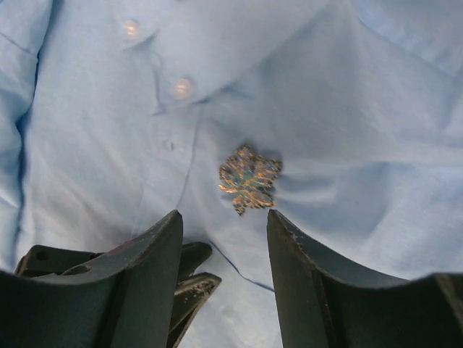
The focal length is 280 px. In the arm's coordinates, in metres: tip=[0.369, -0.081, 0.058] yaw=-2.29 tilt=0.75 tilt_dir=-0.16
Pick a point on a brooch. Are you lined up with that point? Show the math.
Brooch: pixel (248, 174)
Spot straight below the gripper: (249, 196)
Error right in the image ≈ 0.000 m
Error up in the image ≈ 0.014 m
Image right, in the arm's axes = (cos(yaw), sin(yaw)) = (cos(-2.29), sin(-2.29)) = (-0.659, -0.752)
Image up, in the arm's axes = (-sin(yaw), cos(yaw)) = (0.752, -0.659)
Move = error right · image right + error up · image up = 0.000 · (-0.659, -0.752) + 0.014 · (0.752, -0.659) = (0.011, -0.009) m
New position = tip + move = (0.369, -0.081) + (0.011, -0.009) = (0.380, -0.090) m
Distance to move = √(0.011² + (-0.009)²) = 0.014 m
Lined up (within 0.02 m)? 0.014 < 0.02, so yes
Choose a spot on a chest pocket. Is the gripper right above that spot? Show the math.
Chest pocket: pixel (425, 27)
Spot straight below the gripper: (249, 196)
Error right in the image ≈ 0.080 m
Error up in the image ≈ 0.088 m
Image right, in the arm's axes = (cos(yaw), sin(yaw)) = (cos(-2.29), sin(-2.29)) = (-0.659, -0.752)
Image up, in the arm's axes = (-sin(yaw), cos(yaw)) = (0.752, -0.659)
Move = error right · image right + error up · image up = 0.080 · (-0.659, -0.752) + 0.088 · (0.752, -0.659) = (0.013, -0.118) m
New position = tip + move = (0.369, -0.081) + (0.013, -0.118) = (0.382, -0.199) m
Distance to move = √(0.013² + (-0.118)²) = 0.119 m
Lined up (within 0.02 m)? 0.119 ≥ 0.02, so no
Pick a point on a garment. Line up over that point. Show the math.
Garment: pixel (137, 97)
Spot straight below the gripper: (249, 196)
Error right in the image ≈ -0.084 m
Error up in the image ≈ 0.059 m
Image right, in the arm's axes = (cos(yaw), sin(yaw)) = (cos(-2.29), sin(-2.29)) = (-0.659, -0.752)
Image up, in the arm's axes = (-sin(yaw), cos(yaw)) = (0.752, -0.659)
Move = error right · image right + error up · image up = -0.084 · (-0.659, -0.752) + 0.059 · (0.752, -0.659) = (0.100, 0.024) m
New position = tip + move = (0.369, -0.081) + (0.100, 0.024) = (0.469, -0.057) m
Distance to move = √(0.100² + 0.024²) = 0.103 m
Lined up to begin with (within 0.02 m)? 0.103 ≥ 0.02, so no
